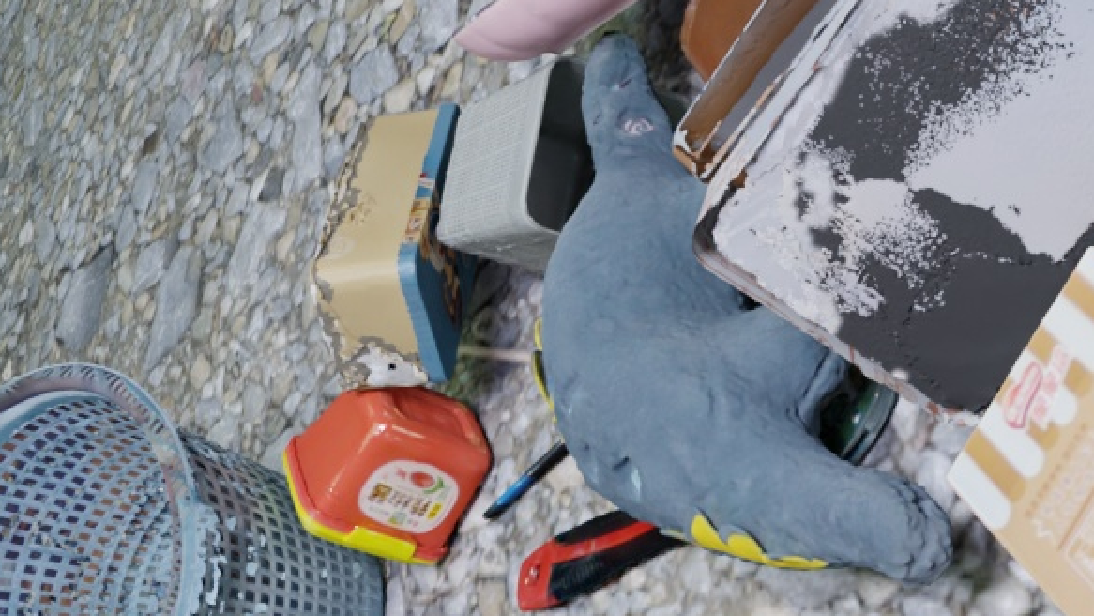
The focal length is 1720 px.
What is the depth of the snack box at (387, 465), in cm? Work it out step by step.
Edge pixels: (282, 462), (492, 462)
Physical size ≈ 11.4 cm
Size in the image = 492 − 282 = 210 px
Distance = focal length × physical size ÷ size in the image = 1720 × 11.4 ÷ 210 = 93.4 cm
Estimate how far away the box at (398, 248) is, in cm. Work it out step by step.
Edge pixels: (449, 104), (401, 360)
Physical size ≈ 14.4 cm
Size in the image = √((449 − 401)² + (360 − 104)²) = 260 px
Distance = focal length × physical size ÷ size in the image = 1720 × 14.4 ÷ 260 = 95.3 cm
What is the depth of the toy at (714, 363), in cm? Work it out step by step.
Edge pixels: (584, 62), (931, 581)
Physical size ≈ 26.4 cm
Size in the image = √((931 − 584)² + (581 − 62)²) = 624 px
Distance = focal length × physical size ÷ size in the image = 1720 × 26.4 ÷ 624 = 72.8 cm
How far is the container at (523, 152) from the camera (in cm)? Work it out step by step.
Edge pixels: (536, 70), (536, 272)
Physical size ≈ 10.4 cm
Size in the image = 272 − 70 = 202 px
Distance = focal length × physical size ÷ size in the image = 1720 × 10.4 ÷ 202 = 88.6 cm
